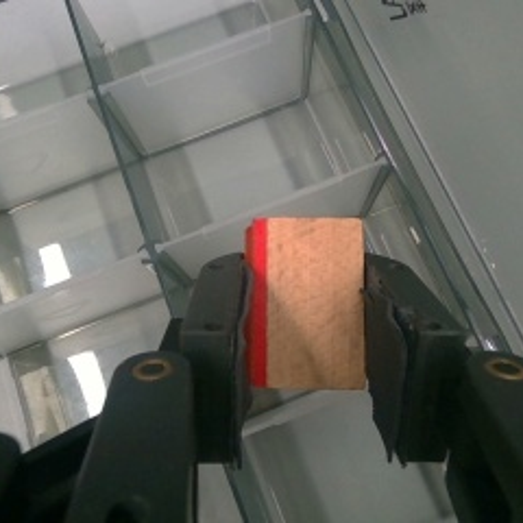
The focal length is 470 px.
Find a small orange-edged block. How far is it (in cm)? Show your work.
Position in the image: (303, 251)
Opposite edges: (306, 219), (306, 386)
Size in the image = 386 − 219 = 167 px
True size ≈ 3.0 cm
Depth = focal length × true size / size in the image = 470 × 3.0 / 167 = 8.4 cm
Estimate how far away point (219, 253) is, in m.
0.116
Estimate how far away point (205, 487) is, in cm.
14.0
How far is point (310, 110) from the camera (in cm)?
16.7
